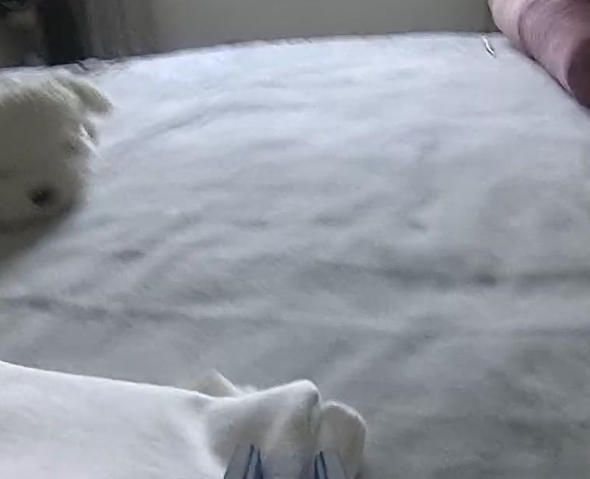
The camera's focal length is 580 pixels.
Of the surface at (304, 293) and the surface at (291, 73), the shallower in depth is the surface at (304, 293).
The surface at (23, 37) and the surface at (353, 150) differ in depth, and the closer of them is the surface at (353, 150).
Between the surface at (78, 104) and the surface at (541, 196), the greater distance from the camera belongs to the surface at (78, 104).
